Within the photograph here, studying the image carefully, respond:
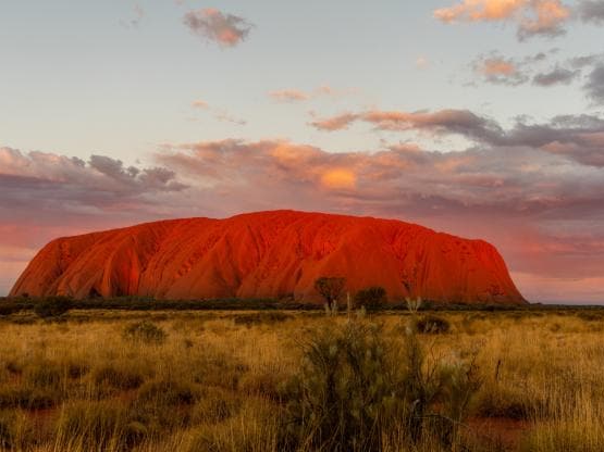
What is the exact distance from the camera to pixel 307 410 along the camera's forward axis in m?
5.74

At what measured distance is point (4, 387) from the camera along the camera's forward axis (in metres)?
8.89

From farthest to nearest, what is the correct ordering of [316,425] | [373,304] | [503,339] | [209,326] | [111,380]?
1. [373,304]
2. [209,326]
3. [503,339]
4. [111,380]
5. [316,425]

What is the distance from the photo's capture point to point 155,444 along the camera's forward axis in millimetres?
5793

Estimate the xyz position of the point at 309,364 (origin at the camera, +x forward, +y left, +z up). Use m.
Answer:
(5.98, -0.08, -1.45)

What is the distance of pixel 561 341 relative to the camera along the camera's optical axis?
19.0 metres

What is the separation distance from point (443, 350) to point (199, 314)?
125 feet

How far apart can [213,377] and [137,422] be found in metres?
3.55

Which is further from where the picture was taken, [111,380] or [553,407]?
[111,380]

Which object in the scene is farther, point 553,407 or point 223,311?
point 223,311

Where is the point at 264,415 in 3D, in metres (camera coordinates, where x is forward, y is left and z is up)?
(6.55, 0.43, -2.18)

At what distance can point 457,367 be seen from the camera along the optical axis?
5408 mm

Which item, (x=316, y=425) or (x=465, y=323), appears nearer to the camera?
(x=316, y=425)

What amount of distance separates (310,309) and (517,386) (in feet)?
196

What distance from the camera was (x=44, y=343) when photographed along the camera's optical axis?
16.8 metres

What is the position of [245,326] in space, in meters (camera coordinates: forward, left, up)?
(27.49, 2.73, -4.85)

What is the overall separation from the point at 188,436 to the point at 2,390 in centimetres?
481

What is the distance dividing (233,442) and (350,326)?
5.50 feet

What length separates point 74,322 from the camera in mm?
33216

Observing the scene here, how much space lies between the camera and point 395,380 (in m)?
5.83

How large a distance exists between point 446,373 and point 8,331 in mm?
21458

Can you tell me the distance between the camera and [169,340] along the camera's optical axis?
58.8ft

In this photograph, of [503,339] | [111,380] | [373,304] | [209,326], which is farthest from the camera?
[373,304]
